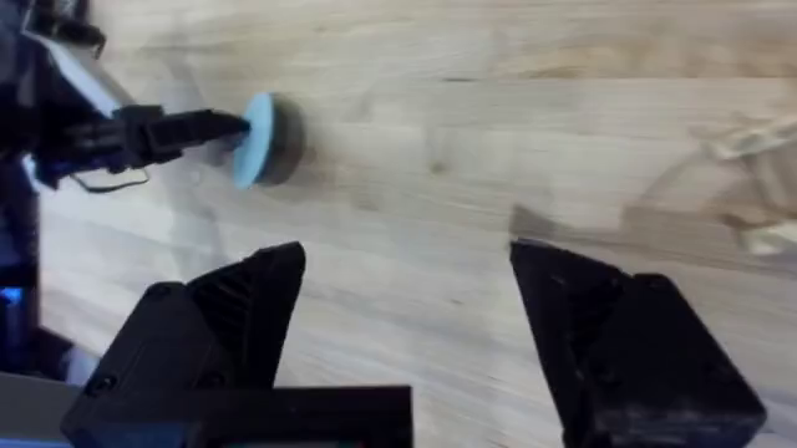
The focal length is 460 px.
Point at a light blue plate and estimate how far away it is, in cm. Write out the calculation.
Pixel: (250, 156)
Opposite edges: (242, 188), (266, 93)
Size in pixels = √((266 - 242)² + (188 - 93)²) = 98 px
Actual size ≈ 11.1 cm
Depth = focal length · actual size / size in pixels = 460 · 11.1 / 98 = 52.1 cm
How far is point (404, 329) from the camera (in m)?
0.467
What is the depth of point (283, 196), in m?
0.539
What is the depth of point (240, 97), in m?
0.564
